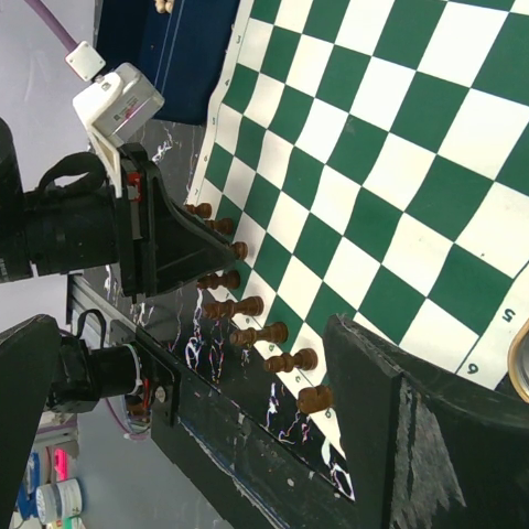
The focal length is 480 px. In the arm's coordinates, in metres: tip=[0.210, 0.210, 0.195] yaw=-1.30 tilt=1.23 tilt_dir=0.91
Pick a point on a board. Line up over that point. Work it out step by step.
Board: pixel (434, 129)
Spot straight below the gripper: (494, 300)
Offset right in the image: about -0.032 m
Offset up in the image: about 0.095 m
Image right, in the arm's axes = (cos(yaw), sin(yaw)) = (cos(-1.30), sin(-1.30)) = (0.267, -0.964)
Image up, in the arm's axes = (-sin(yaw), cos(yaw)) = (0.964, 0.267)
Move = offset right * image right + offset up * image up = -0.032 * (0.267, -0.964) + 0.095 * (0.964, 0.267) = (0.083, 0.056) m
Target = tip + move = (0.210, 0.210) + (0.083, 0.056) = (0.293, 0.266) m
Length of the move = sqrt(0.083^2 + 0.056^2) = 0.100 m
Lined up to begin with (within 0.02 m)? 0.100 >= 0.02, so no
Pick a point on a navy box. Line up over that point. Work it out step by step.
Navy box: pixel (175, 43)
Spot straight below the gripper: (494, 300)
Offset right in the image: about -0.238 m
Offset up in the image: about 0.210 m
Image right, in the arm's axes = (cos(yaw), sin(yaw)) = (cos(-1.30), sin(-1.30)) = (0.267, -0.964)
Image up, in the arm's axes = (-sin(yaw), cos(yaw)) = (0.964, 0.267)
Move = offset right * image right + offset up * image up = -0.238 * (0.267, -0.964) + 0.210 * (0.964, 0.267) = (0.139, 0.286) m
Target = tip + move = (0.210, 0.210) + (0.139, 0.286) = (0.349, 0.496) m
Length of the move = sqrt(0.139^2 + 0.286^2) = 0.318 m
Lined up to begin with (within 0.02 m)? 0.318 >= 0.02, so no
